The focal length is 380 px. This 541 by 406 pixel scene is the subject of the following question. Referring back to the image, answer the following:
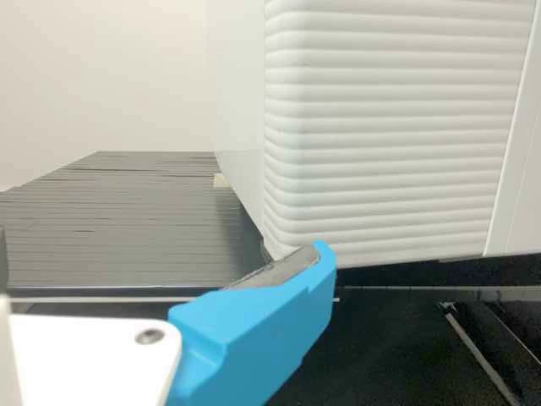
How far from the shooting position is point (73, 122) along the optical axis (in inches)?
34.09

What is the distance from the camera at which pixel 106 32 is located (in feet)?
2.670

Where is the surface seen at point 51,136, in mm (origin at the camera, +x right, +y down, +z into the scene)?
(-497, -150, 873)

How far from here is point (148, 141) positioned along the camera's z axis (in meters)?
0.884

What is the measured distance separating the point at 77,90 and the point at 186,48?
0.851 feet

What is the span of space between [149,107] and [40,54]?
24.6cm

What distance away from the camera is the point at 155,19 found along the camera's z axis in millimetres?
808

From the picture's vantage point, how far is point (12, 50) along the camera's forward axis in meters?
0.812

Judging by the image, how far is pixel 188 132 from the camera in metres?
0.882

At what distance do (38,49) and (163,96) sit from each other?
0.275 meters

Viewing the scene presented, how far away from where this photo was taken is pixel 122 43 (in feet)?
2.694

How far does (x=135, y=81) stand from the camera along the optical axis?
0.845 m

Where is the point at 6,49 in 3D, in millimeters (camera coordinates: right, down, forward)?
(-562, -326, 810)

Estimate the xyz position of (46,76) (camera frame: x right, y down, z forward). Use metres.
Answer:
(-0.489, -0.275, 0.835)

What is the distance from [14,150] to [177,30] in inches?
18.36

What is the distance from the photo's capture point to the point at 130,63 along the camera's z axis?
83.4 cm

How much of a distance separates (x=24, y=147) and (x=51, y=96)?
13.7 cm

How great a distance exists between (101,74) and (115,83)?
0.033 meters
